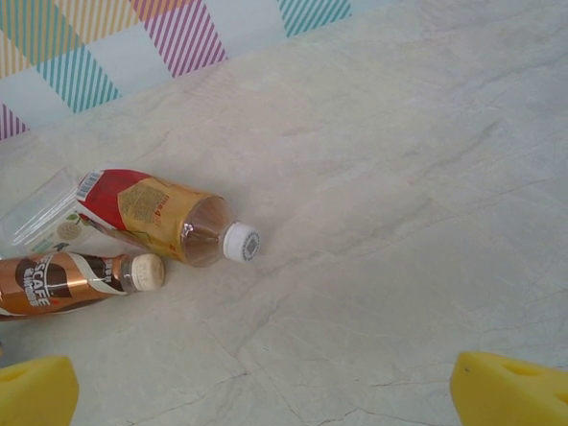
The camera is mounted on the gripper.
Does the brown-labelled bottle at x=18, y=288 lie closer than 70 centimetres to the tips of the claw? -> yes
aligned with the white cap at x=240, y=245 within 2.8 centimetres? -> no
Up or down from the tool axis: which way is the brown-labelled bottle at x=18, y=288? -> down
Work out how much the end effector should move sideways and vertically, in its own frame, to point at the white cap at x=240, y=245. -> 1.5 centimetres left, then 6.4 centimetres down
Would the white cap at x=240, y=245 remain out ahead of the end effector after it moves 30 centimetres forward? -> no
